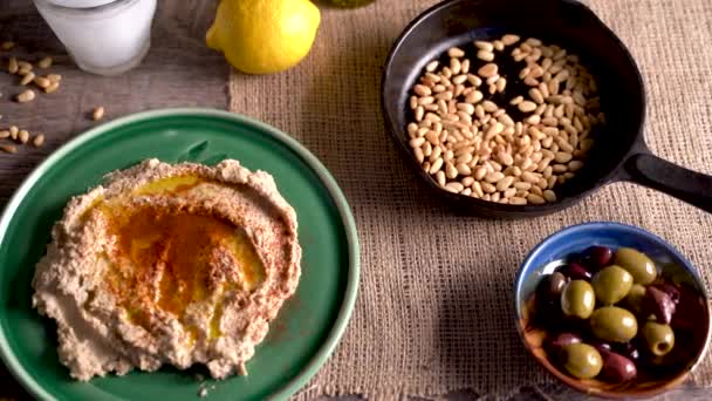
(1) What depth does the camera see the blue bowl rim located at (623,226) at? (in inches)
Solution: 27.3
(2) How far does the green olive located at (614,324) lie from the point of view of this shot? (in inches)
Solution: 25.6
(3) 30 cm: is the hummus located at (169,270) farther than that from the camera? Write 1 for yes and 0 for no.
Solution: 1
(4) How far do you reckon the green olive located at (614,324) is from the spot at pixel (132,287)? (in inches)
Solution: 10.3
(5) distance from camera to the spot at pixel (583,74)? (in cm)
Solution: 78.5
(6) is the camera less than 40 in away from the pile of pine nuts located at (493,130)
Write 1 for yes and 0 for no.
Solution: 1
